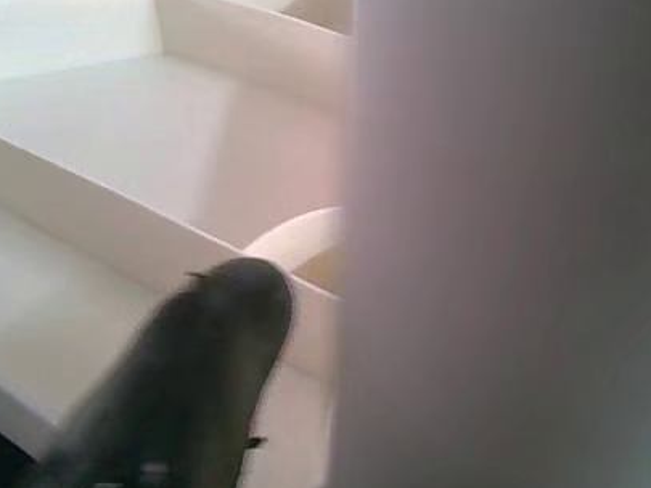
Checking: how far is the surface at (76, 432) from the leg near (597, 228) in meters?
Best guess: 0.062 meters.
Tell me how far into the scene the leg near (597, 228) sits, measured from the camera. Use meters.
About 0.077 meters from the camera.
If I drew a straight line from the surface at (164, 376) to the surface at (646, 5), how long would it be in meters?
Best guess: 0.065 meters.
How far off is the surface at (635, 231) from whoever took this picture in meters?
About 0.076 meters from the camera.
